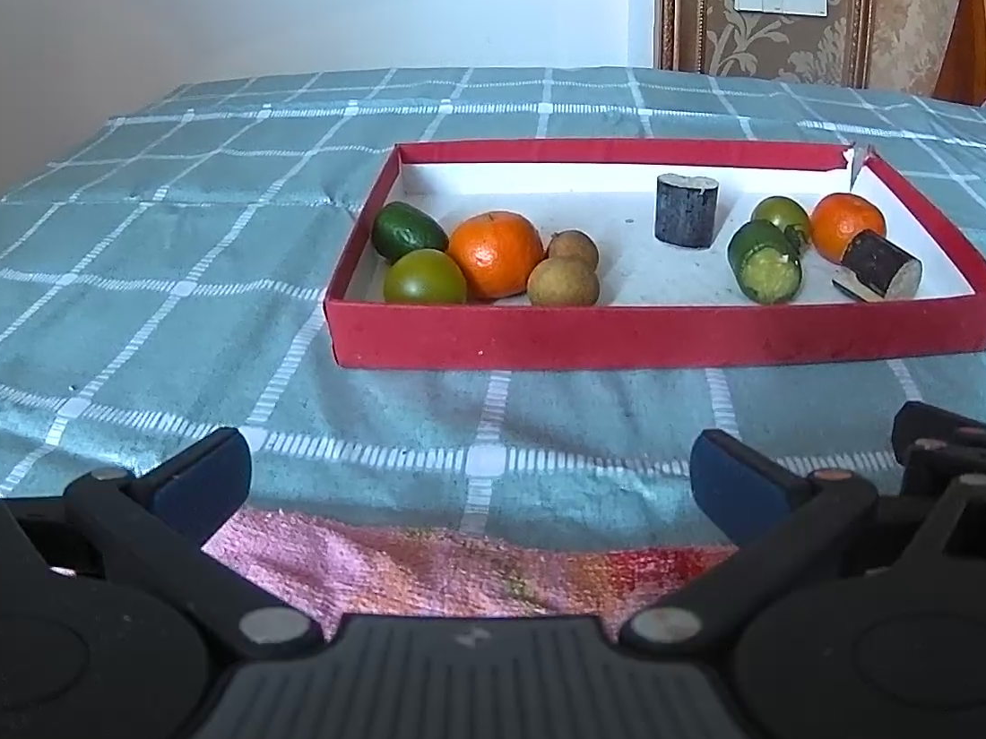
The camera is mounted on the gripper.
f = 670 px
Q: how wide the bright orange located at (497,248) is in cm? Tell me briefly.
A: I'd estimate 3.9 centimeters.
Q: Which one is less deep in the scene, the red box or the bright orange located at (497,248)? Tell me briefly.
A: The closer one is the bright orange.
